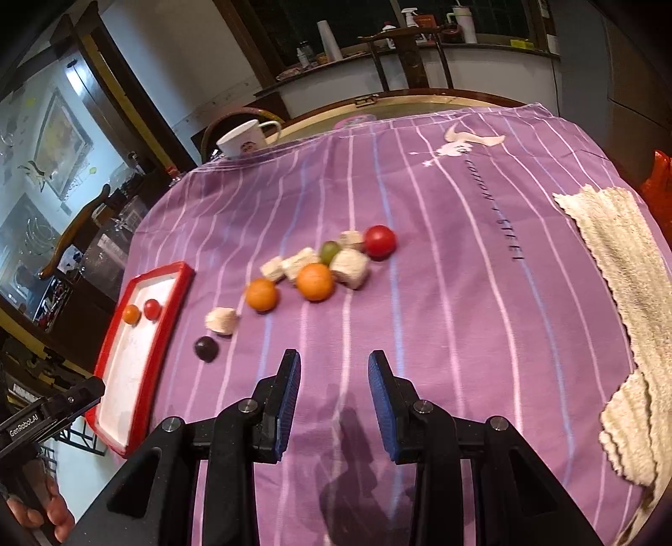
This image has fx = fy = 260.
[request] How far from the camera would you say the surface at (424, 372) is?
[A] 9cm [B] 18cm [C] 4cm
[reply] [B] 18cm
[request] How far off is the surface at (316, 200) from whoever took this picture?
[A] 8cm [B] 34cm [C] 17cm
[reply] [B] 34cm
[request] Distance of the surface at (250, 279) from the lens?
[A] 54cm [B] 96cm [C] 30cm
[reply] [C] 30cm
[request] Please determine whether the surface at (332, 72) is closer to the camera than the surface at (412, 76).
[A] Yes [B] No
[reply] [B] No
